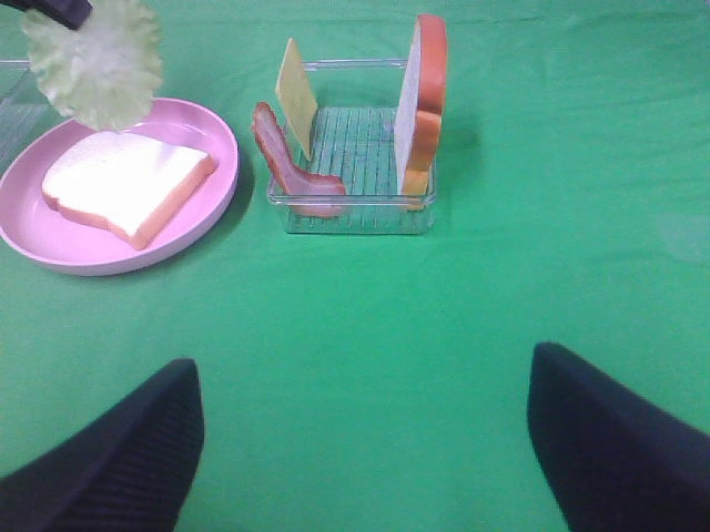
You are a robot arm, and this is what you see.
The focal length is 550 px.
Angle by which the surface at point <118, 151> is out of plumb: 88 degrees
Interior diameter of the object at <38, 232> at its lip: 19.4cm
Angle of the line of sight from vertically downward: 38 degrees
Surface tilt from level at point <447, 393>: 0 degrees
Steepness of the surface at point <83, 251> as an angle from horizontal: 7 degrees
